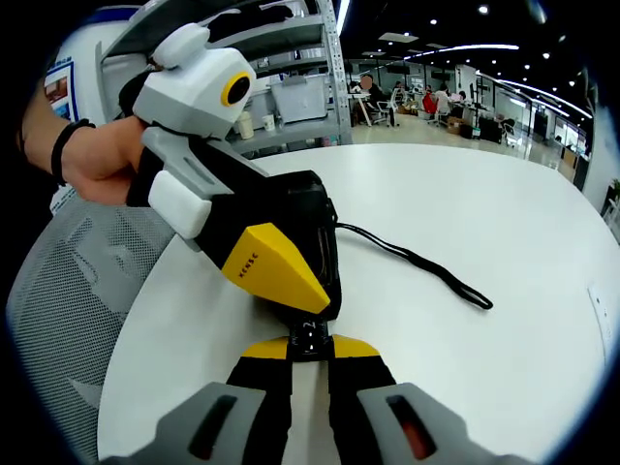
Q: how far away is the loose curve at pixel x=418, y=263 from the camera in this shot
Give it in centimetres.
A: 15.9
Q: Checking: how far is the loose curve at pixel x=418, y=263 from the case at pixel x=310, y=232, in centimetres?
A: 10.7
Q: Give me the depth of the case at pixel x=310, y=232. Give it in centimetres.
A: 10.7
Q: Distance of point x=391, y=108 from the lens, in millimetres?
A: 3396
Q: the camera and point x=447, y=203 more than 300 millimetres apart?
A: no
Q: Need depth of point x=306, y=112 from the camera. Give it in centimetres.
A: 94.8
